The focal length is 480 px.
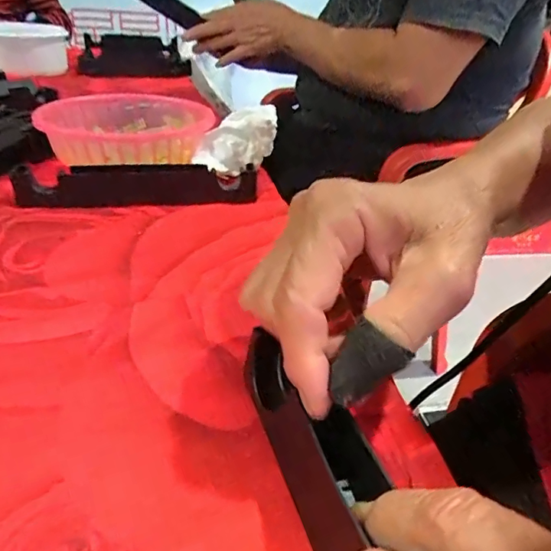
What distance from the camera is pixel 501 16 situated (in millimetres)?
535

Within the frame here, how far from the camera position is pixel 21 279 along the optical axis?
0.304m

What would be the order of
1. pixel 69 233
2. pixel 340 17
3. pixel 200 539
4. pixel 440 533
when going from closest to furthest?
pixel 440 533, pixel 200 539, pixel 69 233, pixel 340 17

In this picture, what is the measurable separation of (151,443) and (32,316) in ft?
0.379

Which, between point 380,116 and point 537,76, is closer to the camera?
point 380,116

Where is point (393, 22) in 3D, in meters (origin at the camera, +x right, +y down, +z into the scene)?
(0.150, -0.320, 0.608)

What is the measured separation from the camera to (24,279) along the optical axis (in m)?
0.305

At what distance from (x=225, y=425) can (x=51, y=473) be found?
70mm

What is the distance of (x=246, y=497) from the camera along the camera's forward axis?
0.185m

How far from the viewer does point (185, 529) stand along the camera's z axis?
173 millimetres

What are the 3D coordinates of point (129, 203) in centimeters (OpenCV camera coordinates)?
(-12.1, -6.0, 40.5)

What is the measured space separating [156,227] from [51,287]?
0.100 meters

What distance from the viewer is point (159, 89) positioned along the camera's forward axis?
839mm

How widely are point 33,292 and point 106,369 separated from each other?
89 mm

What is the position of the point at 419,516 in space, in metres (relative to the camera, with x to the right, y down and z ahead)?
(0.039, 0.065, 0.131)

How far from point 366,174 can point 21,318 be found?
1.595 feet

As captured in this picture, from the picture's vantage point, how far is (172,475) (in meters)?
0.193

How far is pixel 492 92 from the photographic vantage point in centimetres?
64.1

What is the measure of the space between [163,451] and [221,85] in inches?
29.09

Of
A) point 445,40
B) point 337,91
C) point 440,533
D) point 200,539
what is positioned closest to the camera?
point 440,533

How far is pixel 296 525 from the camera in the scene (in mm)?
177

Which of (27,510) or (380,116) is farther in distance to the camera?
(380,116)

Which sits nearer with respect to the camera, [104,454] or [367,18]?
[104,454]
